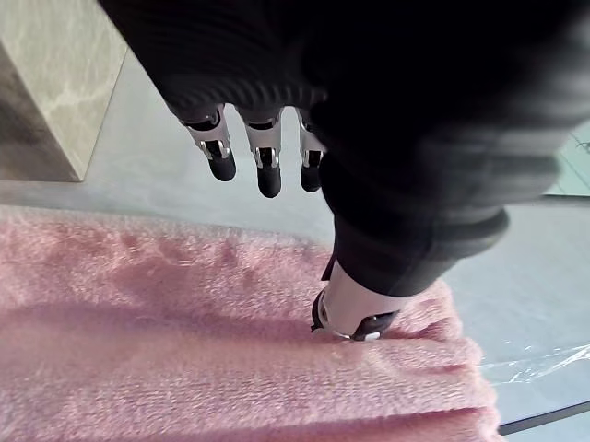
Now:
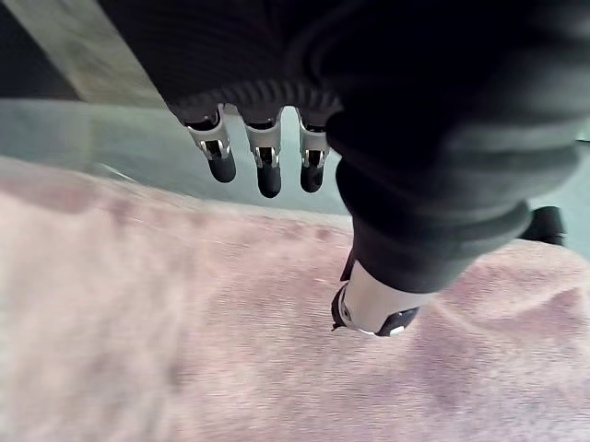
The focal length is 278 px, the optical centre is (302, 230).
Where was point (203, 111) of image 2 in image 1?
on the gripper
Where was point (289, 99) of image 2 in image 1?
on the gripper
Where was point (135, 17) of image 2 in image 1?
on the gripper
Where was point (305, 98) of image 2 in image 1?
on the gripper
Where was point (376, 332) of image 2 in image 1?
on the gripper
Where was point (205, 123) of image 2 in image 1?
on the gripper
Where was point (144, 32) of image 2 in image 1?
on the gripper
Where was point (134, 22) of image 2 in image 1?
on the gripper
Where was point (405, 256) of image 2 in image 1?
on the gripper
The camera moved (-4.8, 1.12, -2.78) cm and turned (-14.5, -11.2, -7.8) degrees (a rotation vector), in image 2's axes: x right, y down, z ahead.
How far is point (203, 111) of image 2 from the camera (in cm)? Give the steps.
Match in image 1: it moves with the camera, so can't triangulate
Depth by eye ≈ 10.1 cm
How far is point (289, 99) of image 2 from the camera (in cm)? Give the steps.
Match in image 1: it moves with the camera, so can't triangulate
Depth by eye ≈ 8.7 cm
